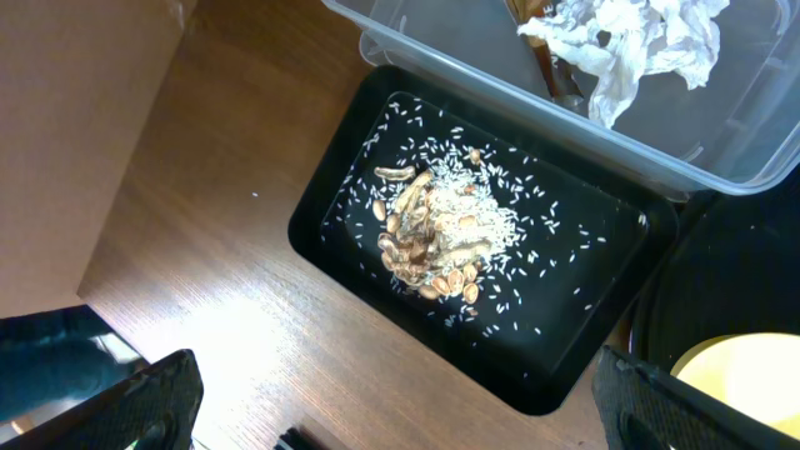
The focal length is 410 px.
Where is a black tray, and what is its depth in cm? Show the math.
Location: (526, 361)
Endpoints: (337, 132), (615, 321)
Span in the image = sqrt((615 - 337)**2 + (321 - 132)**2) = 336 px
Real span ~ 28.2 cm
Depth = focal length * real span / span in the image = 410 * 28.2 / 336 = 34.4 cm
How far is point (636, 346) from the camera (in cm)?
31.0
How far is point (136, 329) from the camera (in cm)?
49.7
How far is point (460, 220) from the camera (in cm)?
35.8
